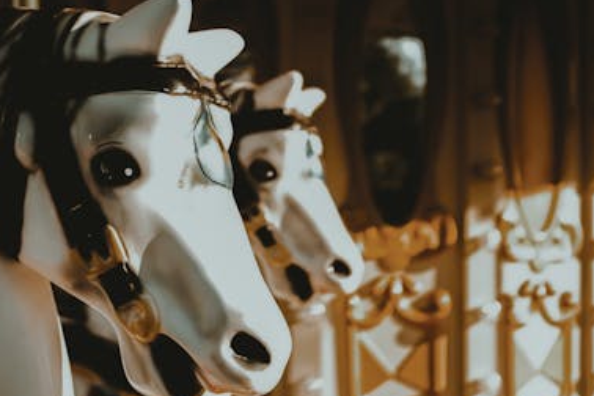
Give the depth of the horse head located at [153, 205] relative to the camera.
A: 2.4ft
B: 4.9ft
B: 4.9ft
